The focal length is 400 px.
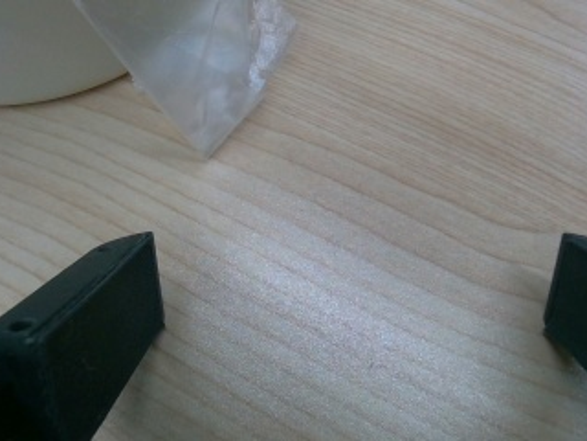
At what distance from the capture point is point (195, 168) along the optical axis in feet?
0.397

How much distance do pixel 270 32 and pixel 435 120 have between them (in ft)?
0.202

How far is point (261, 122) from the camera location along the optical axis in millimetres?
126

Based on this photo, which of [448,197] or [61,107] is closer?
[448,197]

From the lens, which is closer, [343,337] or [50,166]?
[343,337]

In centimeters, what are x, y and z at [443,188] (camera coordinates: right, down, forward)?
(4.3, -0.9, 11.3)

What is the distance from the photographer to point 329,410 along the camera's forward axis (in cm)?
9.1

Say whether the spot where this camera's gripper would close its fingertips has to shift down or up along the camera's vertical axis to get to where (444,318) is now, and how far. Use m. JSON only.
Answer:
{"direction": "down", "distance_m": 0.018}

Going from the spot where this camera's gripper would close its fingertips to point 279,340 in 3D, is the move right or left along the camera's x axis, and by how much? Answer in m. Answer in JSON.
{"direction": "left", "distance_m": 0.019}

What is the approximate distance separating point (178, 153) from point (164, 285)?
41 mm

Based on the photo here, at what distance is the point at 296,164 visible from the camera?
119mm

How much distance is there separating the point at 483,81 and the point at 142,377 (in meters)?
0.133

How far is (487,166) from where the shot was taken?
0.379 feet

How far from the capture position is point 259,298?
103 millimetres

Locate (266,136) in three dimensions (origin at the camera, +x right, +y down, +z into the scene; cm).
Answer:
(-0.8, -2.6, 12.4)

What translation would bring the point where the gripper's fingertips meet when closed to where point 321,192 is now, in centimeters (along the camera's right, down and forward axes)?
(-0.7, -1.5, 0.3)

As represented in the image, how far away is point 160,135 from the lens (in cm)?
12.6

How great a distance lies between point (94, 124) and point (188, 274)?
0.062 metres

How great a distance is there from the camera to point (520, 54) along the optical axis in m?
0.133

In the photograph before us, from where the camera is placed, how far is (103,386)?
0.068 meters

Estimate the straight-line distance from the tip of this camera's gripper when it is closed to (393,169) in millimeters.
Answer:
26

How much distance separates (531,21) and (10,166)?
0.595ft

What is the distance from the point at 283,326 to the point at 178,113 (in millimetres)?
65

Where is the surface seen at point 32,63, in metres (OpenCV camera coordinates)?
(-0.075, -0.045, 0.119)

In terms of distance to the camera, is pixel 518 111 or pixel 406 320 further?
pixel 518 111
